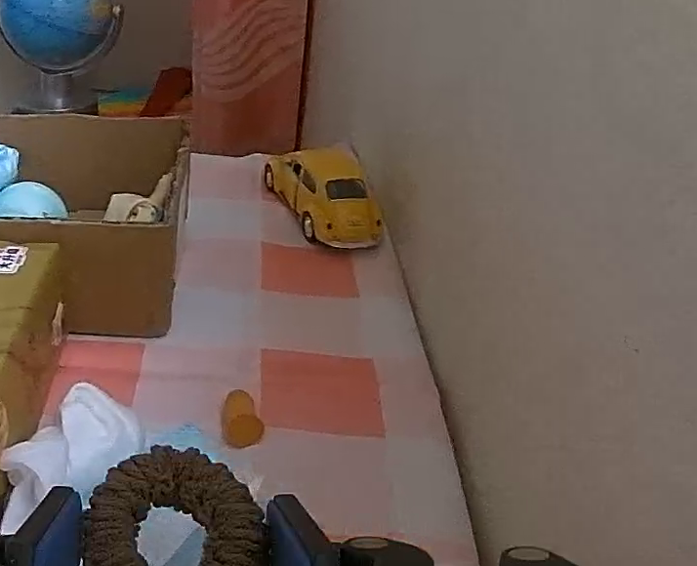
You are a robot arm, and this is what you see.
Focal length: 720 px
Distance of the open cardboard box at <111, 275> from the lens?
Roughly 32 centimeters.
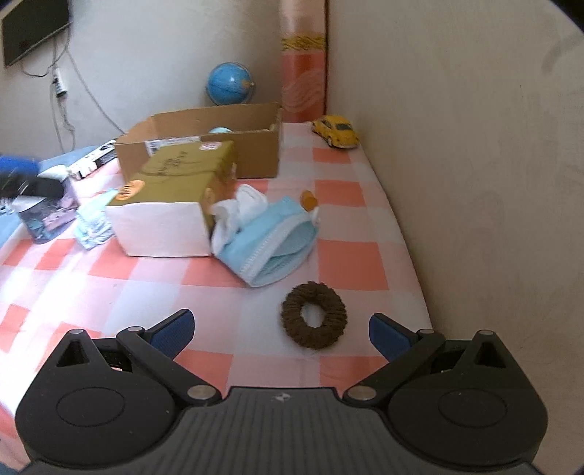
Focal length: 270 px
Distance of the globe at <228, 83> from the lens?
Roughly 96 centimeters.
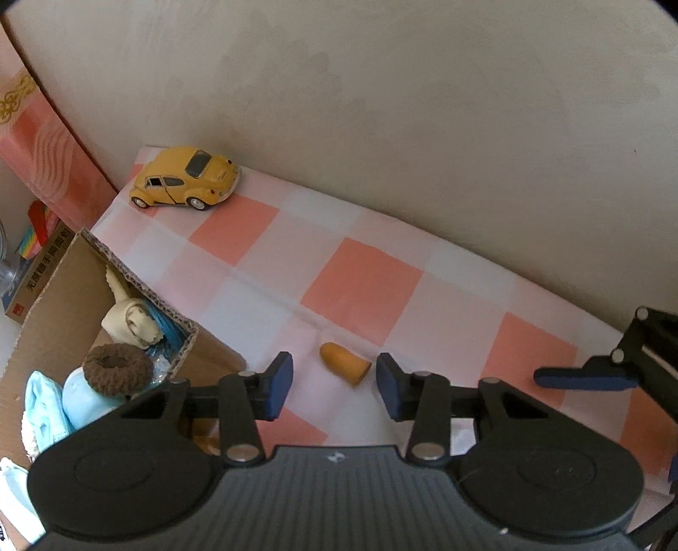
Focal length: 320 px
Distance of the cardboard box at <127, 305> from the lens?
Roughly 16 centimeters.
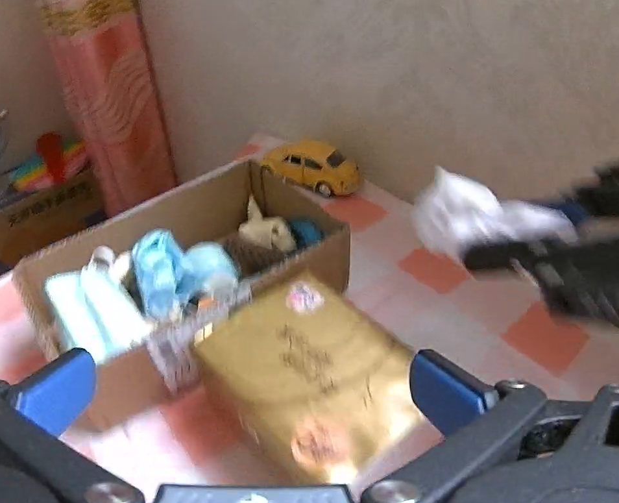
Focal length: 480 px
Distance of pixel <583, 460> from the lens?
Roughly 6 centimeters.
